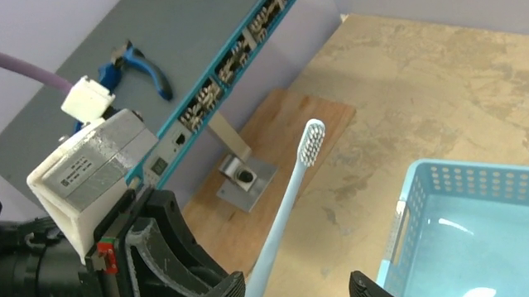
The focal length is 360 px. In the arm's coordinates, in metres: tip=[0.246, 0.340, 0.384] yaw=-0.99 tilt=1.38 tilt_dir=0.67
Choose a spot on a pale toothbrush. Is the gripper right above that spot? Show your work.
Pale toothbrush: pixel (314, 131)
Going straight down, the gripper lands: below the image
Gap right in the image ≈ 0.011 m
Gap up in the image ≈ 0.074 m
Image right, in the arm's axes = (cos(yaw), sin(yaw)) = (cos(-0.99), sin(-0.99)) = (0.549, -0.836)
Image up, in the arm's axes = (-sin(yaw), cos(yaw)) = (0.836, 0.549)
Move = gap right × image right + gap up × image up = 0.011 × (0.549, -0.836) + 0.074 × (0.836, 0.549) = (0.068, 0.031) m
New position = tip + move = (0.246, 0.340) + (0.068, 0.031) = (0.314, 0.371) m
Length of the move = √(0.068² + 0.031²) = 0.075 m
Lined up (within 0.02 m)? 0.075 ≥ 0.02, so no
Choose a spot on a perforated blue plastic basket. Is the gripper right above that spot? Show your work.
Perforated blue plastic basket: pixel (516, 237)
Going straight down, the gripper lands: below the image
Gap right in the image ≈ 0.141 m
Gap up in the image ≈ 0.155 m
Image right, in the arm's axes = (cos(yaw), sin(yaw)) = (cos(-0.99), sin(-0.99)) = (0.549, -0.836)
Image up, in the arm's axes = (-sin(yaw), cos(yaw)) = (0.836, 0.549)
Move = gap right × image right + gap up × image up = 0.141 × (0.549, -0.836) + 0.155 × (0.836, 0.549) = (0.207, -0.033) m
New position = tip + move = (0.246, 0.340) + (0.207, -0.033) = (0.453, 0.307) m
Length of the move = √(0.207² + (-0.033)²) = 0.210 m
Lined up (within 0.02 m)? 0.210 ≥ 0.02, so no
